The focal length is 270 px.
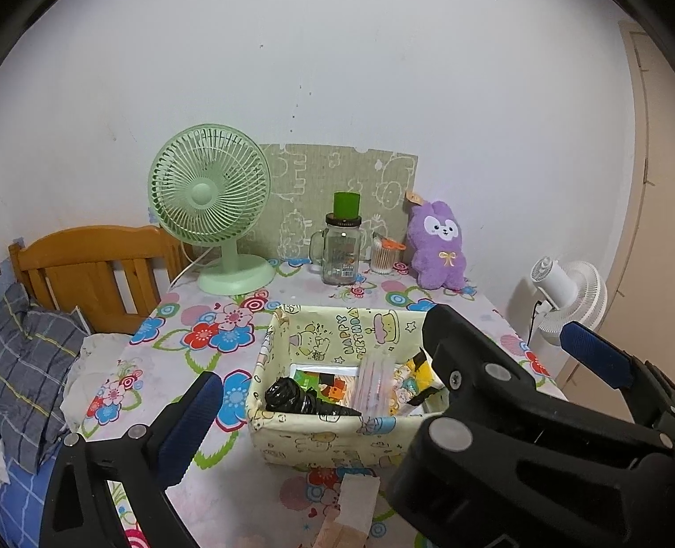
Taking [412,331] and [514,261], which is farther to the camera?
[514,261]

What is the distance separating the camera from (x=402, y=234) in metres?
0.683

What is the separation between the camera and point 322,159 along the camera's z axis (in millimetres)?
588

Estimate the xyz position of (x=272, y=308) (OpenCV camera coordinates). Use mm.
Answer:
(-115, 61, 475)

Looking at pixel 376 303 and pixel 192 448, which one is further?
pixel 376 303

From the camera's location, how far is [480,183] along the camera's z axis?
63.5cm

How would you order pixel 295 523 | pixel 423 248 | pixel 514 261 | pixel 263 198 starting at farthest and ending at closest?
pixel 514 261, pixel 423 248, pixel 263 198, pixel 295 523

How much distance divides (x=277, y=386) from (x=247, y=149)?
1.118 feet

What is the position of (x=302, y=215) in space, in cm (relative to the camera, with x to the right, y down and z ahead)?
(-8.4, -14.1, 64.1)

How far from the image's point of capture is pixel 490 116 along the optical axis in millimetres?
550

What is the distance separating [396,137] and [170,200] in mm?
494

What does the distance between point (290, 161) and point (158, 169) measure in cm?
30.6

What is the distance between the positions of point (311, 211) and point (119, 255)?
0.552 m

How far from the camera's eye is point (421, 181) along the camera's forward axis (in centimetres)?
62.6

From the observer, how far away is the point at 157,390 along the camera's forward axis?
0.904ft

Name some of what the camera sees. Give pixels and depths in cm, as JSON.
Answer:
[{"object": "green lid", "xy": [347, 206], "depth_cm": 51.0}, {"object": "pale yellow cartoon-print fabric box", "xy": [332, 443], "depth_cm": 18.8}, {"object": "crumpled black bag", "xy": [303, 396], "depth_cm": 22.1}, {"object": "small toothpick jar", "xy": [382, 257], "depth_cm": 61.6}, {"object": "purple plush bunny", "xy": [438, 246], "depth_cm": 57.0}, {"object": "green desk fan", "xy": [212, 208], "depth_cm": 38.9}]

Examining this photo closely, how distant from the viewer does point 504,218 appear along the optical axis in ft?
2.239

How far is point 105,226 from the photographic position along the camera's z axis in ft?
1.800
